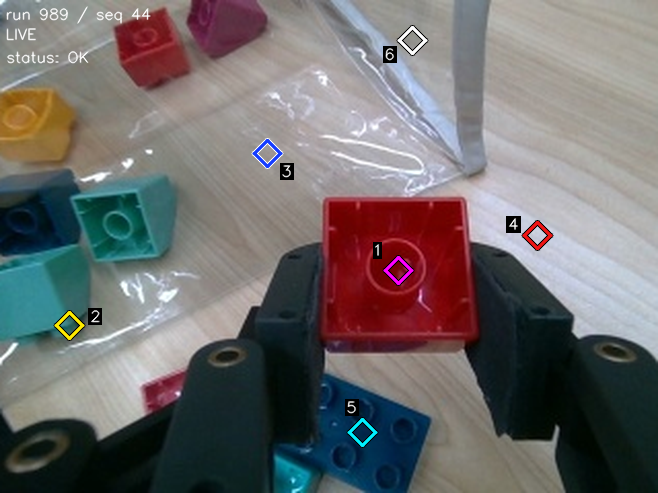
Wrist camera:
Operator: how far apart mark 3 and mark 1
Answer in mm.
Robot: around 146 mm
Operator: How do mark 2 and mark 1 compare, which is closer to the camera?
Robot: mark 1
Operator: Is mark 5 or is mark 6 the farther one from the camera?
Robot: mark 6
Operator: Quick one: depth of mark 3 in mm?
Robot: around 228 mm
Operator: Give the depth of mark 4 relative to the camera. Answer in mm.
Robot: around 185 mm
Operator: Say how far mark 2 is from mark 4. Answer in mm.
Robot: around 204 mm
